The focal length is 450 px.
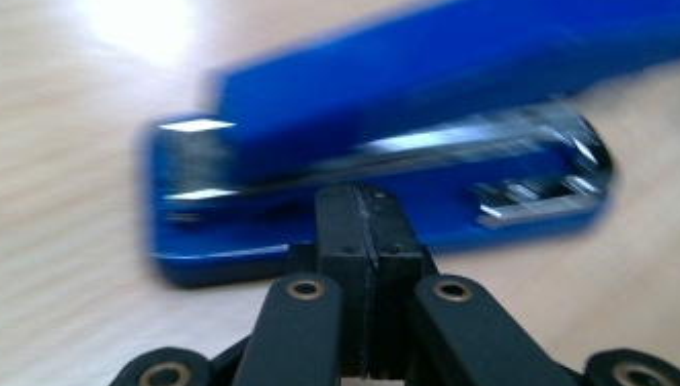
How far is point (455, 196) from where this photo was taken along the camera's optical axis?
122 millimetres

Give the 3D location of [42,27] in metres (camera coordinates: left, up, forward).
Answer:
(0.106, 0.059, 0.152)

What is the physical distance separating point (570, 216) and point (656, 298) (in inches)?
1.25

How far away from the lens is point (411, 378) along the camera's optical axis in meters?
0.073

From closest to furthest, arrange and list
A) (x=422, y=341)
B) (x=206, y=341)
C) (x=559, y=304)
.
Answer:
(x=422, y=341), (x=206, y=341), (x=559, y=304)

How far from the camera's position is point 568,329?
0.118 metres

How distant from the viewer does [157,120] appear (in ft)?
0.448

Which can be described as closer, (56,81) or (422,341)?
(422,341)

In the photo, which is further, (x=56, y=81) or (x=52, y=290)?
(x=56, y=81)

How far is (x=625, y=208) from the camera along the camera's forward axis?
145 mm

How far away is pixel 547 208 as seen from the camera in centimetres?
12.7

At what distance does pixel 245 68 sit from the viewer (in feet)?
0.356

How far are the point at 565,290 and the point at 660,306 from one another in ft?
0.086

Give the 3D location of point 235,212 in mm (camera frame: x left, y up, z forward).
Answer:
(27, -5, 112)

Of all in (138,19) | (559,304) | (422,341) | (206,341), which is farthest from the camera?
(138,19)

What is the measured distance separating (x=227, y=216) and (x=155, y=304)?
0.092ft

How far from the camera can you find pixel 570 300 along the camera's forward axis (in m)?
0.123

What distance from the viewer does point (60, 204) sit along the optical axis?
0.115 m

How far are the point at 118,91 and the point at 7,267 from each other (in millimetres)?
65

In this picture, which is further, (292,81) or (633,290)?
(633,290)

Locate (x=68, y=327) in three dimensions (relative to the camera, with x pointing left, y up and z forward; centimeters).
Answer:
(6.4, -3.2, 9.8)

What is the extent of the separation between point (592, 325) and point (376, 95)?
0.083 meters

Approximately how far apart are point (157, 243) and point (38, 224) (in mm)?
36
